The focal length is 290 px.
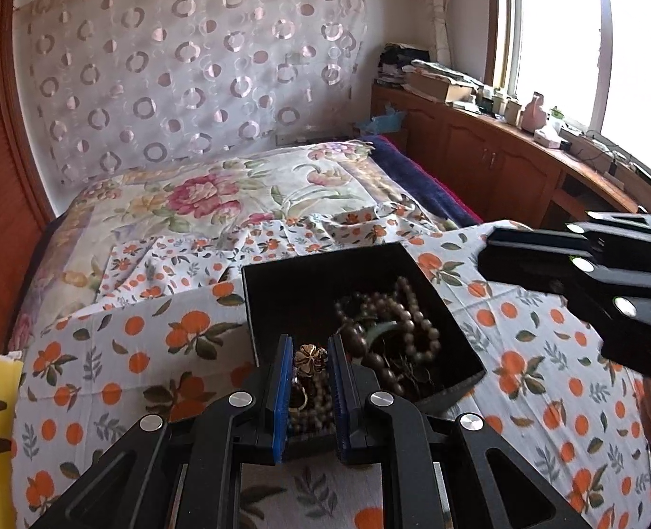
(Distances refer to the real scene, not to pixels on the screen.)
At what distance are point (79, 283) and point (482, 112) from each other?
6.556ft

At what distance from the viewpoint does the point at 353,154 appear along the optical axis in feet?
4.044

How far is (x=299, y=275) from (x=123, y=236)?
812 mm

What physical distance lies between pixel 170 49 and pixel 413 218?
1.701m

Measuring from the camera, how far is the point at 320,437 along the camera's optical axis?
0.120 m

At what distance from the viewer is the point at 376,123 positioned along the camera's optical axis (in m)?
1.642

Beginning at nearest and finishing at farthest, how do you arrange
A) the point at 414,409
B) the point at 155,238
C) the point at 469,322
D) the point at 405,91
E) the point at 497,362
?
the point at 414,409, the point at 497,362, the point at 469,322, the point at 155,238, the point at 405,91

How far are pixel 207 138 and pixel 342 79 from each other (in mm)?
1026

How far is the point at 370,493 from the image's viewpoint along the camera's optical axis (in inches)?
5.46

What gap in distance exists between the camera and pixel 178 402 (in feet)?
0.580

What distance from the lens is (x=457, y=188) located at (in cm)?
151.6

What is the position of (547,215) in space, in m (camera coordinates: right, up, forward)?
(1.022, 0.229, 1.043)

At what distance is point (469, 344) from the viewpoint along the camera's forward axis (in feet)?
0.526

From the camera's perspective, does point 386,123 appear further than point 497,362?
Yes

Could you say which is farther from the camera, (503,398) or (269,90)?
(269,90)

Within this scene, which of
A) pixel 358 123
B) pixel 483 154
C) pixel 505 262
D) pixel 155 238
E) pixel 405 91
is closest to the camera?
pixel 505 262

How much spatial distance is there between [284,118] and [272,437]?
6.795ft

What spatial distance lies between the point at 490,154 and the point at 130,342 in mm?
1564

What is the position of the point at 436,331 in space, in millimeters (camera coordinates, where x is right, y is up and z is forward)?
(73, -44, 178)

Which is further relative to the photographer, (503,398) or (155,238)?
(155,238)

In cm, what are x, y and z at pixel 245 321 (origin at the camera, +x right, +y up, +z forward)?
(-6.7, -4.8, 23.6)

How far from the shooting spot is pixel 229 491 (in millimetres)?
47

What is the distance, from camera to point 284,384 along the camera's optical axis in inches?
3.43
